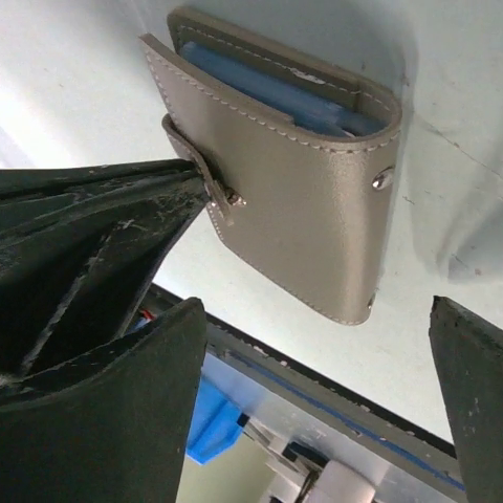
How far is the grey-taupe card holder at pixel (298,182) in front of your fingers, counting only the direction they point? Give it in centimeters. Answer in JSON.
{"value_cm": 0.5}

